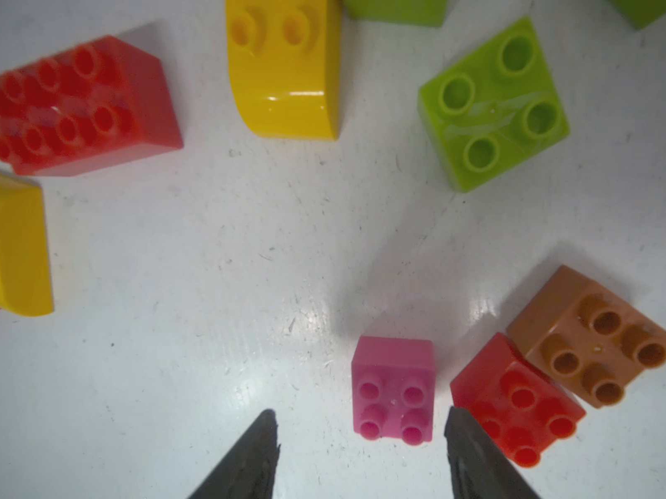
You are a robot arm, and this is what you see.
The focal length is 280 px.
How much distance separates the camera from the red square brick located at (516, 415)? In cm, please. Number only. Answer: 9.5
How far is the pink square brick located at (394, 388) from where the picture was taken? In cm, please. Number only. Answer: 10.1
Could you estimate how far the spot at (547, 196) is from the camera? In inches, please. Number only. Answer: 3.7
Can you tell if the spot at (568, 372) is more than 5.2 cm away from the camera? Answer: yep
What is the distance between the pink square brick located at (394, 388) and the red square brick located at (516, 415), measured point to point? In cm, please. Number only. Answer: 4.3
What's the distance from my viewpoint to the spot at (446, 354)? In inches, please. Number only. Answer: 4.5
